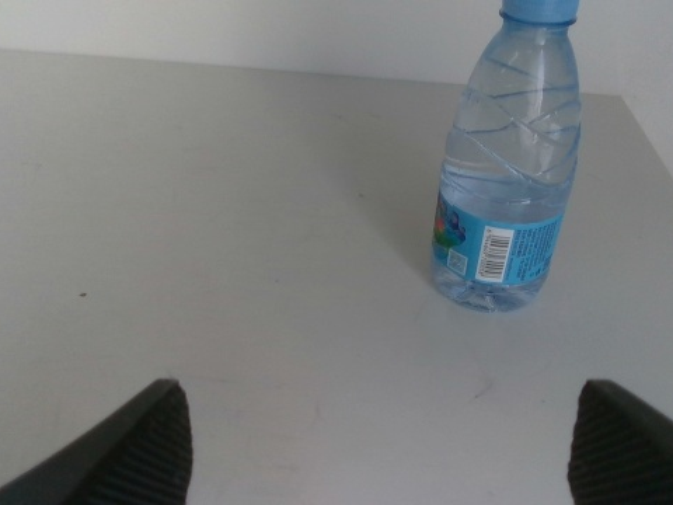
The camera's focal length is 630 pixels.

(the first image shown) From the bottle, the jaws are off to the left as seen in the photo.
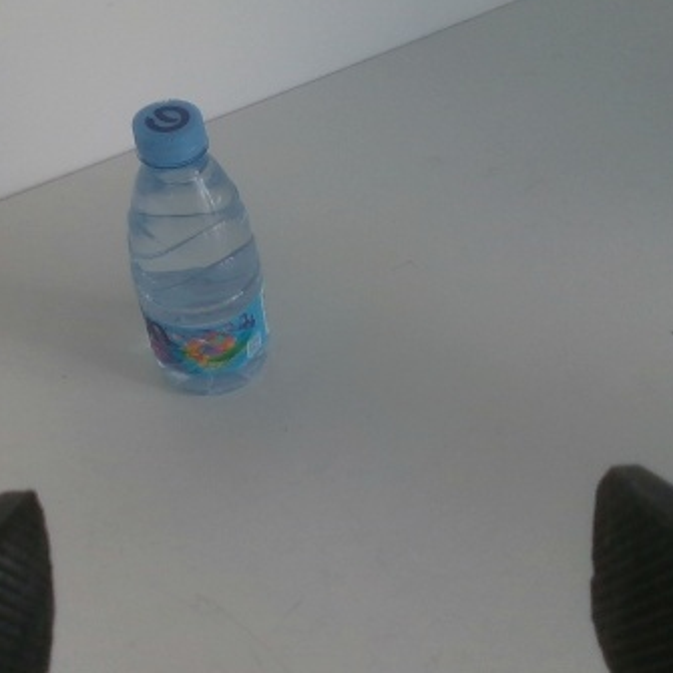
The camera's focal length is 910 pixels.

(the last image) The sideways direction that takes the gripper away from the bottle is right.
